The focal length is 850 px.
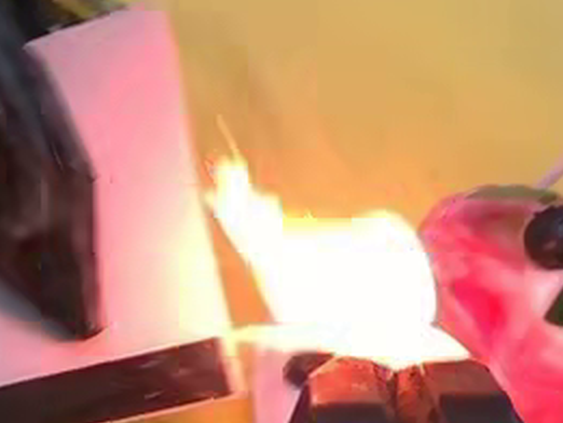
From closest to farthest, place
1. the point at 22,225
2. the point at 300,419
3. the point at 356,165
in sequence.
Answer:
1. the point at 300,419
2. the point at 22,225
3. the point at 356,165

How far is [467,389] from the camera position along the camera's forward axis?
79mm

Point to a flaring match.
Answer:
[328,298]

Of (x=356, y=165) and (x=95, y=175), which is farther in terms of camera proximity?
(x=356, y=165)

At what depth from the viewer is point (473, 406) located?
0.076 meters

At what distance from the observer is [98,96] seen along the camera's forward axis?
17.1cm

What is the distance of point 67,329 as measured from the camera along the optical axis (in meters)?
0.155

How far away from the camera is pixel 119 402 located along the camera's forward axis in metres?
0.156

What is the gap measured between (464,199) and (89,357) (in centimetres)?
11.8

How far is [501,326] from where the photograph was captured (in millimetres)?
203

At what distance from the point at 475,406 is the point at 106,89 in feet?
0.381

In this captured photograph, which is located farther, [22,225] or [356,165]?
[356,165]

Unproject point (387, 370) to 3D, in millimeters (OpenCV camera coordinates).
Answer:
(11, 17, 89)

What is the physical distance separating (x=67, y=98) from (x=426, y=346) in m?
0.101

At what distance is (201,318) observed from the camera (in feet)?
0.508

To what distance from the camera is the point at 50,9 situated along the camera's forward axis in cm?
18.7

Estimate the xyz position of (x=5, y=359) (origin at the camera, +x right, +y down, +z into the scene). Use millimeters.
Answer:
(-51, 28, 158)
